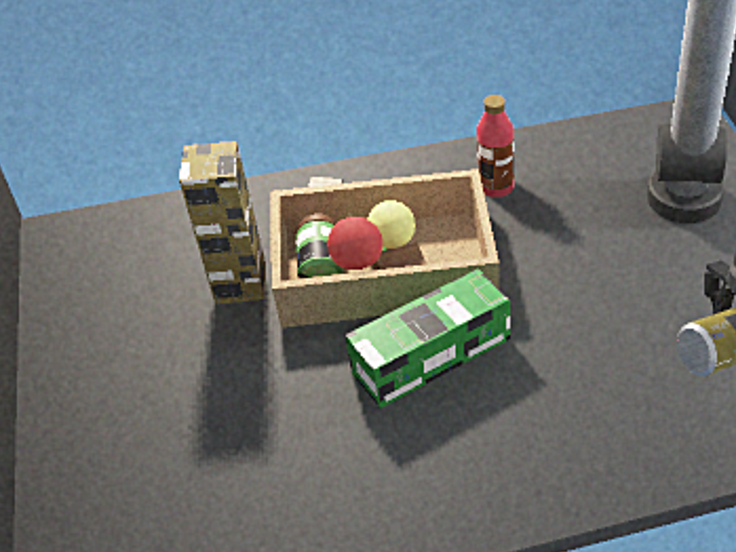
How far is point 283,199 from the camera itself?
5.324 ft

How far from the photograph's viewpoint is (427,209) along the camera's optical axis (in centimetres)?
165.2

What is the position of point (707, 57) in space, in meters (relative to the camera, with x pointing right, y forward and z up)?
(0.437, 1.396, 0.284)

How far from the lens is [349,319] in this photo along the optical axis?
1.532m

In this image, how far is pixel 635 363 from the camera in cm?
142.1

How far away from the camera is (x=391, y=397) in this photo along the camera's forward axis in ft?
4.630

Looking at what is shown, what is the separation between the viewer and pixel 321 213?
64.80 inches

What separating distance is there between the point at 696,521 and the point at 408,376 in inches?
44.04

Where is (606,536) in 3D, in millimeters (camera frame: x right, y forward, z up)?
(276, 1261, -304)

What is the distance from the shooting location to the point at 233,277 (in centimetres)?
154.4

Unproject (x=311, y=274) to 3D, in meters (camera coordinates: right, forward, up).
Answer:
(-0.076, 1.544, 0.001)

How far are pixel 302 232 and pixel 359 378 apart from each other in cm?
25.4

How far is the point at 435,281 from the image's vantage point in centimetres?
149.3

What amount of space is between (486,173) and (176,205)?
473 mm

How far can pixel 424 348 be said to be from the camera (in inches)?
54.70
